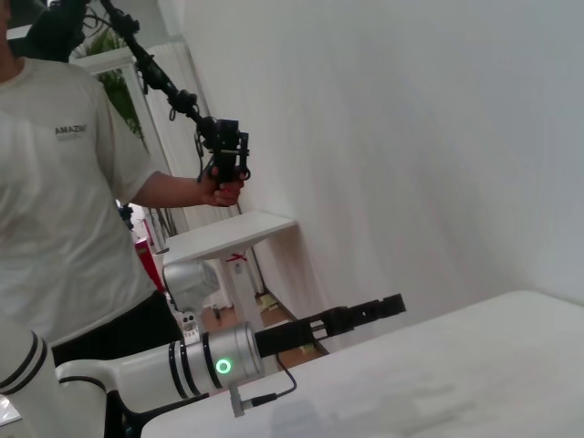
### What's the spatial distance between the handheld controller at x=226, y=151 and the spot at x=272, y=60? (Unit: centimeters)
~61.4 cm

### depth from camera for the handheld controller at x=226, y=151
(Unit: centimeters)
I'd estimate 110.8 cm.

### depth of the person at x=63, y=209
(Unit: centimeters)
102.7 cm.

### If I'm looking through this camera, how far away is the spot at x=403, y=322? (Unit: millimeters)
The spot at x=403, y=322 sits about 1292 mm away.

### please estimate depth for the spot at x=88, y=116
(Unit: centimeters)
Approximately 107.3 cm.

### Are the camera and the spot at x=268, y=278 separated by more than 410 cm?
Nope

